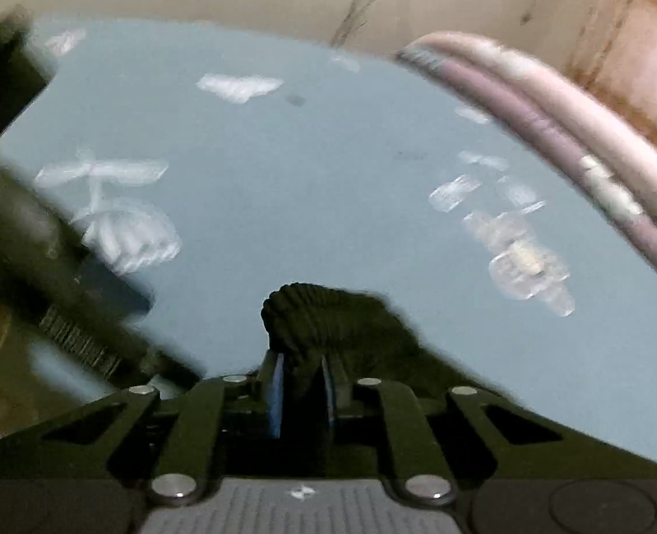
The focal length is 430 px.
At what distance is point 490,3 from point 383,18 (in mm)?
686

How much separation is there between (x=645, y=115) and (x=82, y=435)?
8.230 ft

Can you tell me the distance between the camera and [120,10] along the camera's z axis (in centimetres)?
102.1

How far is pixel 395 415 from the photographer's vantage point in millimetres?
79

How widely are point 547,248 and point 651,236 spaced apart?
40.5cm

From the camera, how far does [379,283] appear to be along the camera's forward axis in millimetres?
385

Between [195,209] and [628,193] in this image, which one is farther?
[628,193]

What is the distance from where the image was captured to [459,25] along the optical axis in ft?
5.698

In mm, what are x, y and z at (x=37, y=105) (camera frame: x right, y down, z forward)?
(-344, -193, 401)

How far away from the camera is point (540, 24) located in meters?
1.992

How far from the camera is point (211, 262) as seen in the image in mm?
334

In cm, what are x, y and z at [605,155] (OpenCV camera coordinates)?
(62.8, -24.7, 79.8)

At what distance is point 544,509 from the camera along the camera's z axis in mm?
48

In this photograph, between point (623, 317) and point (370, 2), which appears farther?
point (370, 2)

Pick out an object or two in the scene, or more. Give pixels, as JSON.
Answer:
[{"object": "black garment", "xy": [323, 321]}]

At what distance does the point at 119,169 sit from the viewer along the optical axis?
1.226 feet

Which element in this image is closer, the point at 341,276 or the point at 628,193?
the point at 341,276

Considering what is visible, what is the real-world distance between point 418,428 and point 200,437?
0.039 m
